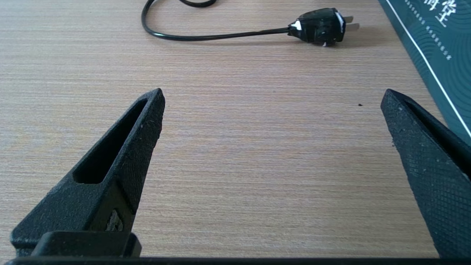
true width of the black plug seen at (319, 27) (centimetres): 2.9
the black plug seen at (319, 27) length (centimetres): 5.9
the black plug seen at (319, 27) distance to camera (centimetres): 22.5
